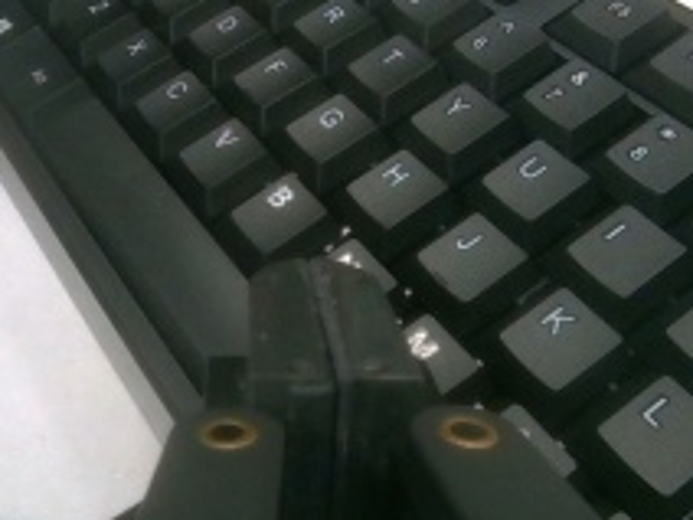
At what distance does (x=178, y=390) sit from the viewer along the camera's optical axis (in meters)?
0.115

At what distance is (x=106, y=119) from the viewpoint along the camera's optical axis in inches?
5.70

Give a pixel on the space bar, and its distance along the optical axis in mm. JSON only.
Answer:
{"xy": [125, 204], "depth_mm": 133}

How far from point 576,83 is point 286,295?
79 mm

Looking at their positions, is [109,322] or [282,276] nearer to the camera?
[282,276]

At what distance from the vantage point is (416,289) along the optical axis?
0.122 meters

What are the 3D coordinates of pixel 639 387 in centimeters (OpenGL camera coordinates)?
(4.1, -1.8, -10.9)

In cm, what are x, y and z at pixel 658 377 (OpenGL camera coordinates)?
(4.4, -1.7, -10.9)

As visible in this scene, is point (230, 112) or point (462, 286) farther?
point (230, 112)

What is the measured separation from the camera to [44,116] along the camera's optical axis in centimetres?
14.7

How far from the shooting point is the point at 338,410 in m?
0.075

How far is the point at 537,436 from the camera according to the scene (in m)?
0.104

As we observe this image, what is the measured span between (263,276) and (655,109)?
84 millimetres

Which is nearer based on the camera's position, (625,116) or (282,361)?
(282,361)

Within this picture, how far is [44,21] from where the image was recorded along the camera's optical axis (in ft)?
0.549

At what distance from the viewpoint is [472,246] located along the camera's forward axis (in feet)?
0.399

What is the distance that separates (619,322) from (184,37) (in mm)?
105

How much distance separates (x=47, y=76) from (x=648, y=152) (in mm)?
123
